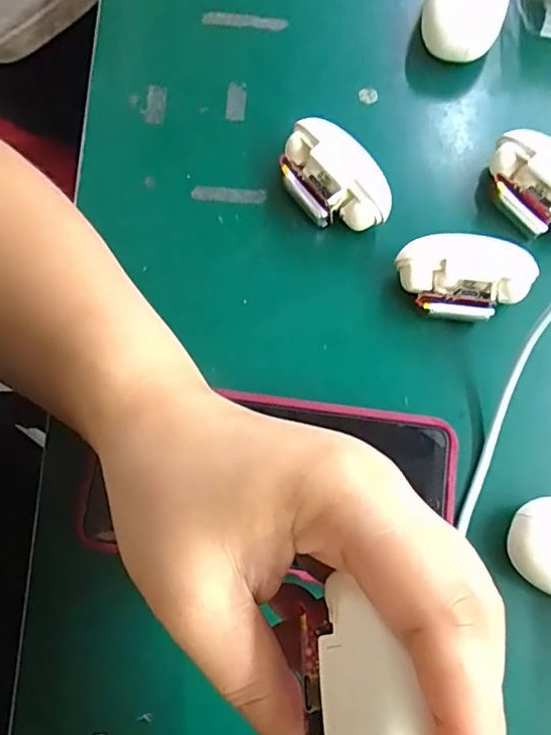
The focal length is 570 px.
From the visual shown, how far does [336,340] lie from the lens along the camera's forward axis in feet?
0.95

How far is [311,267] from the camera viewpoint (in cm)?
30.5

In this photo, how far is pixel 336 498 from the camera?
131mm

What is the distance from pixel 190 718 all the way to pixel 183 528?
149mm

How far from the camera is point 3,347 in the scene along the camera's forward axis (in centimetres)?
23.3

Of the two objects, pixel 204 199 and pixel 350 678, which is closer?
pixel 350 678

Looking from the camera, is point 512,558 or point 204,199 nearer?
point 512,558

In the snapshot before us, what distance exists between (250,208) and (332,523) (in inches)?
8.65

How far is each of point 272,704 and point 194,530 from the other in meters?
0.05

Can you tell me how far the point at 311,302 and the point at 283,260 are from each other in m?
0.03

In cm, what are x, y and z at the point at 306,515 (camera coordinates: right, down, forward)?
(0.8, 3.6, 13.3)

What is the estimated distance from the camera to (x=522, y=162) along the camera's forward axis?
293mm

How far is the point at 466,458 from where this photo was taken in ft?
0.89

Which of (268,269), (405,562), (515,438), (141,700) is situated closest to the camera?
(405,562)

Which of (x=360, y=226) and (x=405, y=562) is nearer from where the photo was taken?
(x=405, y=562)

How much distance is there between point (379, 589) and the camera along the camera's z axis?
12.2cm

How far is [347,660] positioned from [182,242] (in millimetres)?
230

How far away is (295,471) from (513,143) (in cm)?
24.1

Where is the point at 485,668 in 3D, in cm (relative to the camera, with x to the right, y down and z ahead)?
(4.4, 6.3, 11.3)

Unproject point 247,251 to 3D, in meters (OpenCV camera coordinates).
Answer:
(-0.015, -0.060, 0.303)

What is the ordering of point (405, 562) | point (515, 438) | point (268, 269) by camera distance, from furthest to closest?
point (268, 269), point (515, 438), point (405, 562)

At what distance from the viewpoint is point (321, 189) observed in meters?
0.29

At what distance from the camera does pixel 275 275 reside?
0.30m
